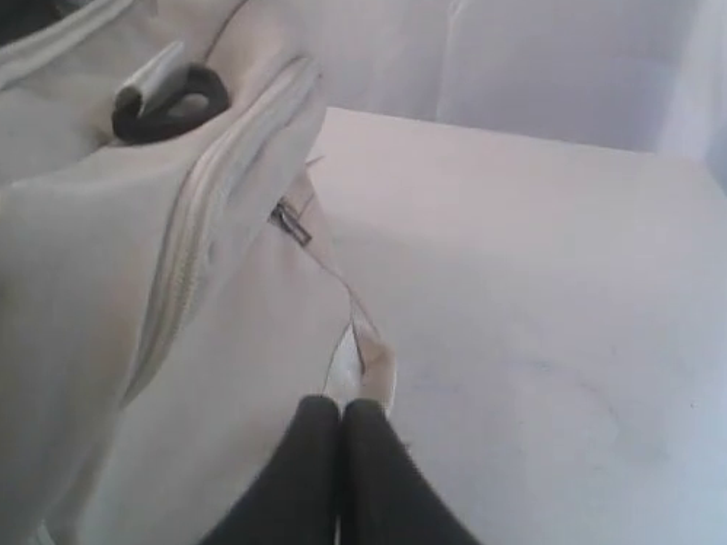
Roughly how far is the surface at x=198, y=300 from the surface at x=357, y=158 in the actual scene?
0.458m
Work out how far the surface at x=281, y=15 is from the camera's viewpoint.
0.296m
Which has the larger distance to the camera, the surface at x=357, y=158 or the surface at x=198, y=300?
the surface at x=357, y=158
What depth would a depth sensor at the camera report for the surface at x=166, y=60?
0.240m
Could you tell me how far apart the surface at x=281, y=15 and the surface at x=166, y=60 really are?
0.074m
